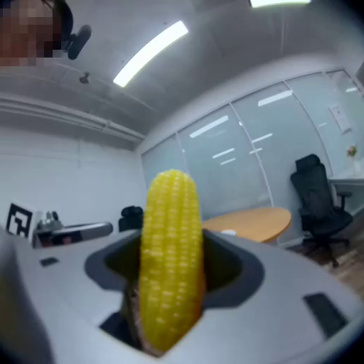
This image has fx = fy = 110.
How far does the camera sit from the spot at (114,106)? Roughly is fine.
Roughly 184 cm.
Please tell me whether the spot at (211,136) or the corn cob at (171,259) is farther from the camera.
The spot at (211,136), by depth.
From this vantage point, how far off is the spot at (114,146)? Roughly is fine.
Around 216 cm.
